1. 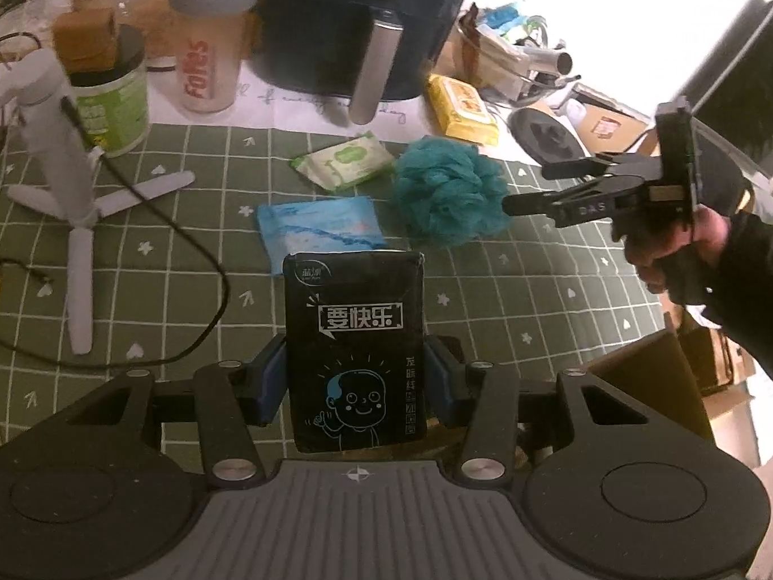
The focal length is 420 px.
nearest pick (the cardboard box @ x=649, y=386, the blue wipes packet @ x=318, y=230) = The cardboard box.
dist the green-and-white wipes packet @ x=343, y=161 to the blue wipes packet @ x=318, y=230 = 0.098 meters.
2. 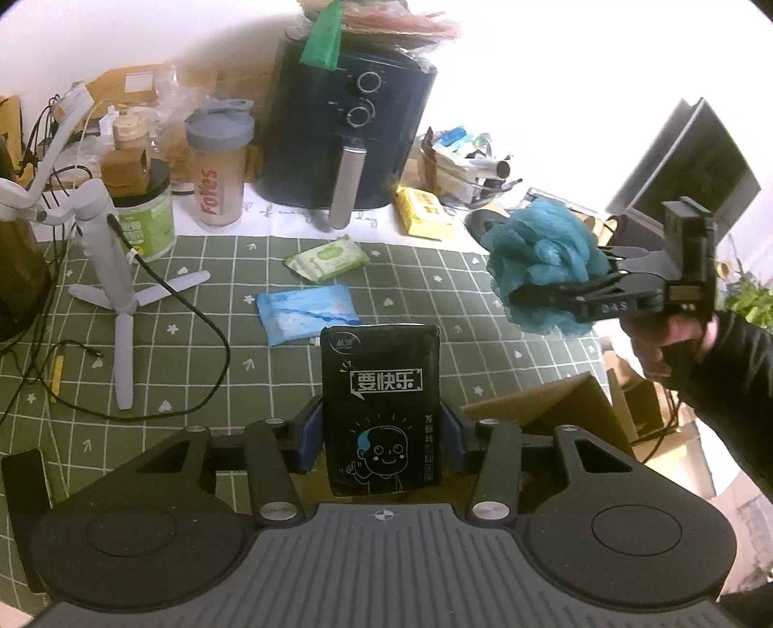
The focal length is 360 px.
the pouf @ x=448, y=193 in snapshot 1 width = 0.120 meters.
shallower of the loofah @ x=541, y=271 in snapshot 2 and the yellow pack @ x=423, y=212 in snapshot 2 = The loofah.
